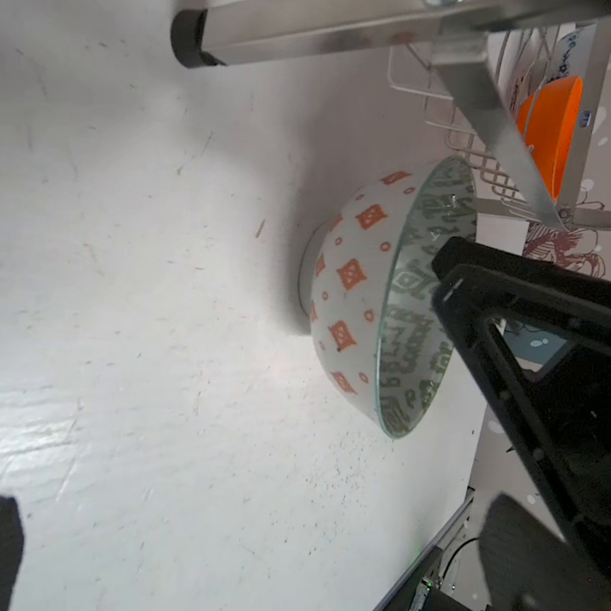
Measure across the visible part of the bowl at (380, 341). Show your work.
Actual span ≈ 9.0 cm
Opposite edges: (357, 407), (404, 168)
Apparent span = sqrt((404 - 357)^2 + (407 - 168)^2) = 244 px
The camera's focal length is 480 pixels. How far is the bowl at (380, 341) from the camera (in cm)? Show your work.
Depth = focal length * actual span / apparent span = 480 * 9.0 / 244 = 17.7 cm
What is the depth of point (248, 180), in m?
0.18
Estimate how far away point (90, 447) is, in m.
0.15
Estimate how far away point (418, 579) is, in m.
0.54
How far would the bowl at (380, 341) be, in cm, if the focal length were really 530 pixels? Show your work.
Depth = focal length * actual span / apparent span = 530 * 9.0 / 244 = 19.5 cm
